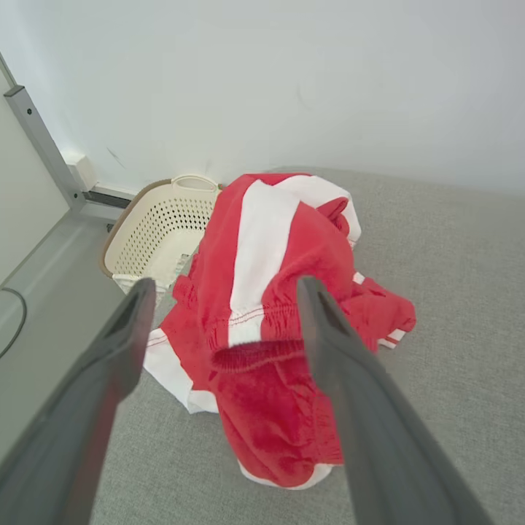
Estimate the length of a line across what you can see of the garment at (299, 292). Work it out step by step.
Actual span: about 21.5 cm
Edge pixels: (225, 434), (350, 196)
Span in pixels = sqrt((350 - 225)^2 + (434 - 196)^2) = 269 px
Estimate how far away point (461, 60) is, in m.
0.456
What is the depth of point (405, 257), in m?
0.341
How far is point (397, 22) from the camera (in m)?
0.459
